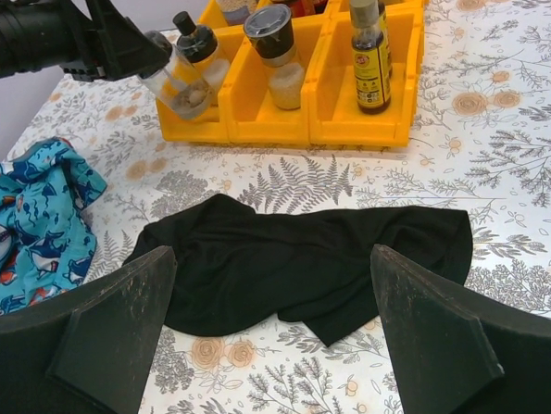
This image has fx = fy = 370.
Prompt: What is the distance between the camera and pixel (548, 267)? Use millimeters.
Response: The depth is 337 millimeters.

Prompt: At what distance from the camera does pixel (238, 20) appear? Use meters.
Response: Roughly 0.585 meters.

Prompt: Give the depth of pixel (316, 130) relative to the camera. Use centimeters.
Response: It's about 45.6 centimeters away.

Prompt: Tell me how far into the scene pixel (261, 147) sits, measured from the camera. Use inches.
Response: 20.9 inches.

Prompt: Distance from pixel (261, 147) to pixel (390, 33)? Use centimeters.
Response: It comes to 23.2 centimeters.

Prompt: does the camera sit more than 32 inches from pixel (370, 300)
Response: No.

